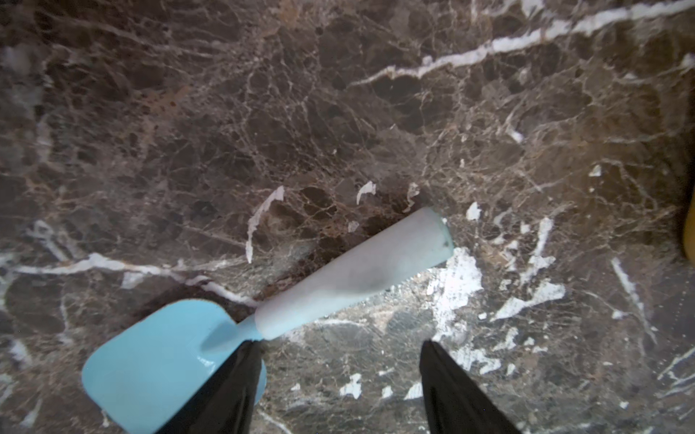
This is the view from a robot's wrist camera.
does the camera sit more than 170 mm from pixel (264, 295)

No.

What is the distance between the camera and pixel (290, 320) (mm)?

119

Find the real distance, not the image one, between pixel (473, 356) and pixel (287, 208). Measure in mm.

150

